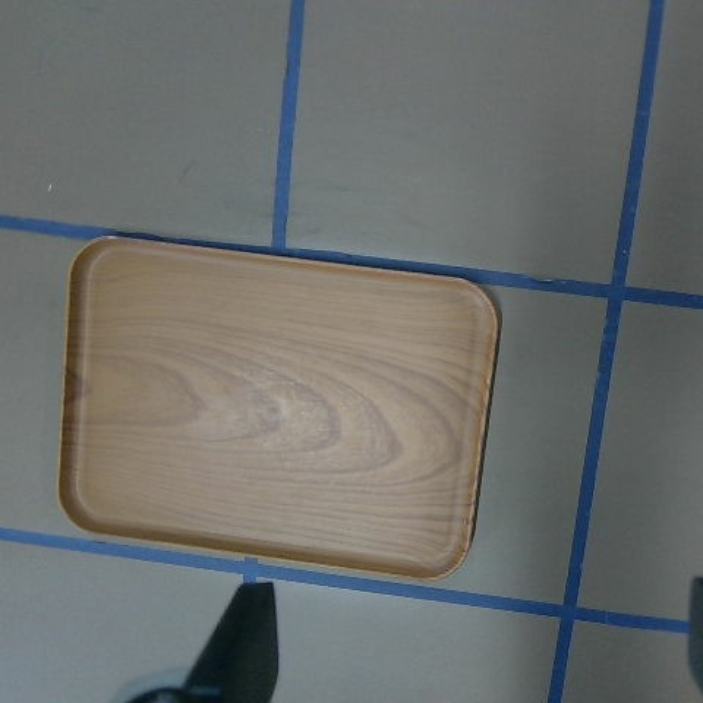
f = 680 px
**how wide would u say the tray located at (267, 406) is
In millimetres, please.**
Approx. 221 mm

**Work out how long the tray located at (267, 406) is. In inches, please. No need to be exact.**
Approx. 12 in

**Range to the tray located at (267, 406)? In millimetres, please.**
Approx. 500 mm

